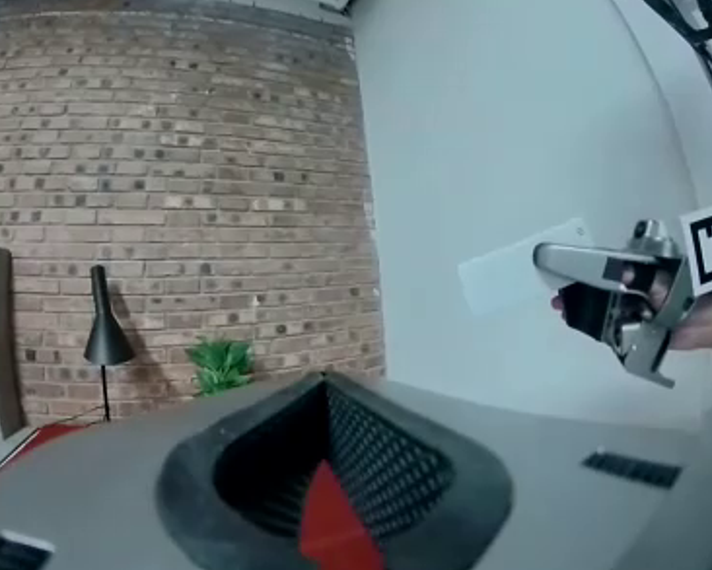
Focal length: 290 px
Input: Depth of point (355, 283) from the viewer? I need it in millimetres.
Output: 1228
Input: depth from camera for point (179, 74)
I need it in millimetres.
Output: 852
Input: What depth does the camera see point (432, 349) at? I need it in millimetres.
Output: 1073
Input: Distance from camera: which is greater, point (570, 244) or point (261, 102)?
Output: point (261, 102)
Input: depth of point (166, 150)
I need it in millimetres.
Output: 856
Input: Point (452, 308) is less than 2100mm from camera, true? True or false?
Output: true
Input: Could you tell me how far apart point (179, 74) and point (261, 102) really are? I need it in millimetres.
Output: 364
